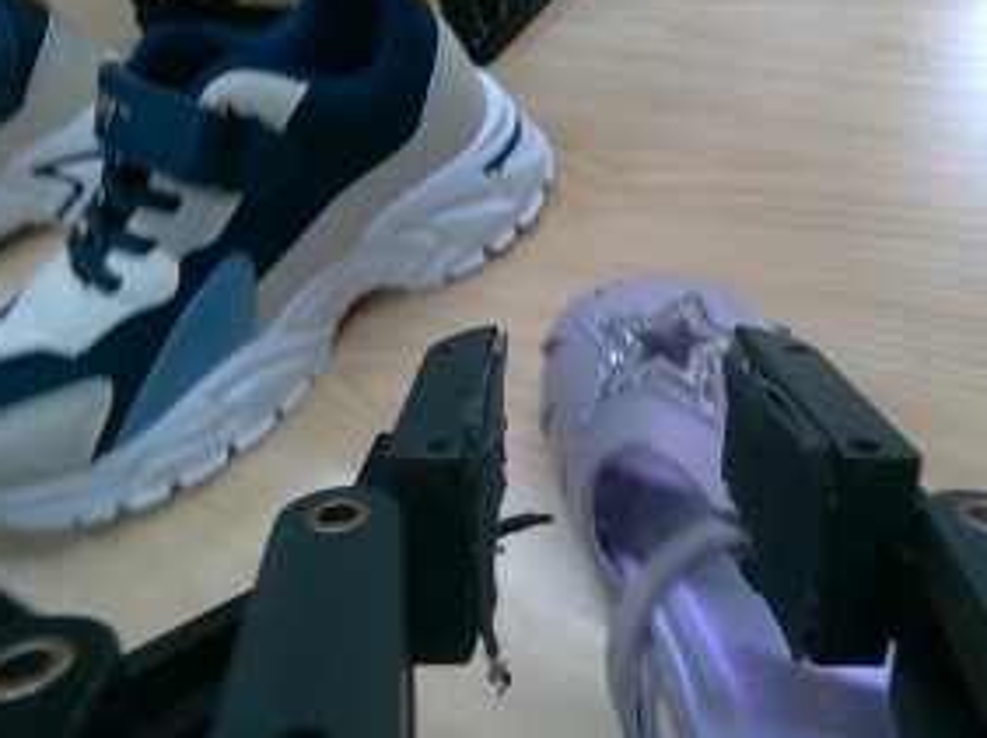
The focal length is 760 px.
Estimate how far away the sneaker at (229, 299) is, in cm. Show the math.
True size: about 9.6 cm
Endpoints: (94, 128), (304, 395)
Size in the image = sqrt((304 - 94)^2 + (395 - 128)^2) = 340 px
Distance from the camera = focal length * true size / size in the image = 760 * 9.6 / 340 = 21.5 cm
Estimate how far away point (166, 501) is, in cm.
23.2
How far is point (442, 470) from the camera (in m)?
0.074
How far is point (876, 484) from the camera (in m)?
0.069
